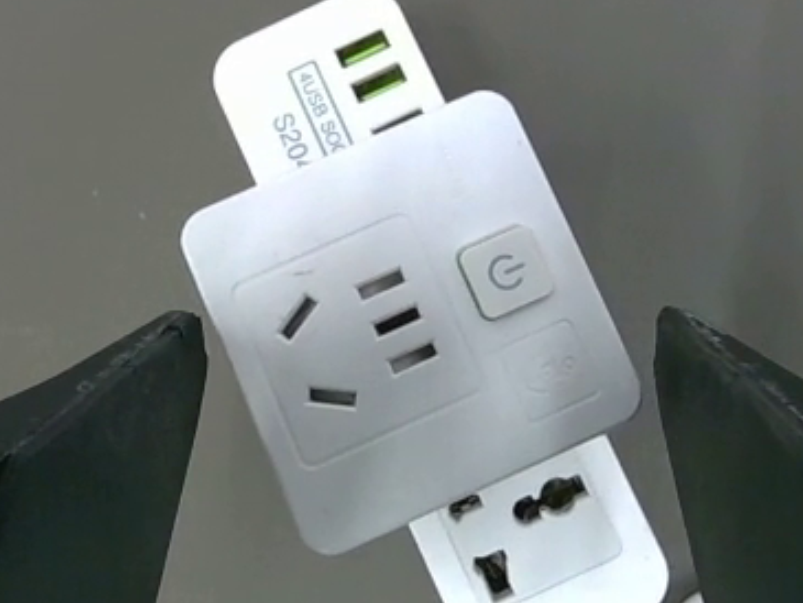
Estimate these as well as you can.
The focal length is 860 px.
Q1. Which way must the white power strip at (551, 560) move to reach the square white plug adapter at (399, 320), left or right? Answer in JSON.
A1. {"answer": "left"}

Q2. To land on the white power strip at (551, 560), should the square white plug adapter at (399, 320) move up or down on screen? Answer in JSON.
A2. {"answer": "down"}

